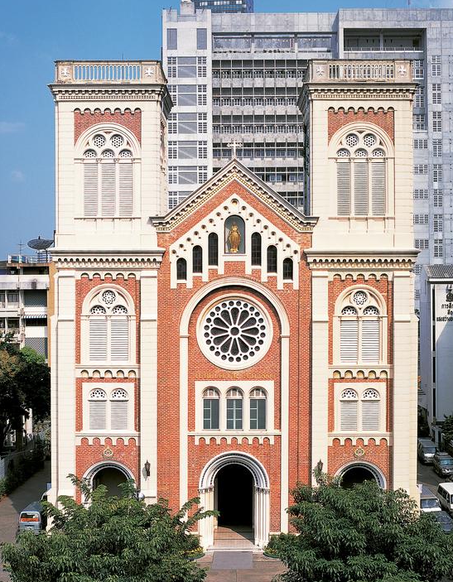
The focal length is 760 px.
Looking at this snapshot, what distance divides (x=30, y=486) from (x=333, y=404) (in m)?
23.6

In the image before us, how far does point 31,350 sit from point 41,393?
55.4 ft

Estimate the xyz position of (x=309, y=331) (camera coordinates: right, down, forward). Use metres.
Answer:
(3.76, 1.84, 34.42)

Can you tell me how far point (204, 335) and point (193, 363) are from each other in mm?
1392

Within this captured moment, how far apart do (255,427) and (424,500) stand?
33.1ft

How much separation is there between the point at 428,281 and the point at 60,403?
3757 centimetres

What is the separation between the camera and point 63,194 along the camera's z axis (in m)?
35.0

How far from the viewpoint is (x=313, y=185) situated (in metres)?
34.6

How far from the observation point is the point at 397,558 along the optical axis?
20.7m

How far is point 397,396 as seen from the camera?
34.0 m

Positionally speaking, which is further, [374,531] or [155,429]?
[155,429]

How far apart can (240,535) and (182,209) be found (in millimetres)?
15492

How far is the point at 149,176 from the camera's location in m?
34.9

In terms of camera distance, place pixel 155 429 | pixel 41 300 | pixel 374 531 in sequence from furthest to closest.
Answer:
pixel 41 300 → pixel 155 429 → pixel 374 531

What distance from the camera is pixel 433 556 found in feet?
67.1

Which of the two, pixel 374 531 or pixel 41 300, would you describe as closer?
pixel 374 531

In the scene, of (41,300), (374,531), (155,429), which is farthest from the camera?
(41,300)

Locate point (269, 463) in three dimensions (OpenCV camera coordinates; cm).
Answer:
(195, 782, 3439)

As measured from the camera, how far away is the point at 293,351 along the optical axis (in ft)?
113

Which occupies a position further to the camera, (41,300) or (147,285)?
(41,300)

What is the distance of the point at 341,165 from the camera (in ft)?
115

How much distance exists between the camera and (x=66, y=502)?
2190 centimetres

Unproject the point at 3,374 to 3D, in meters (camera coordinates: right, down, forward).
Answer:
(-14.06, 5.28, 48.03)
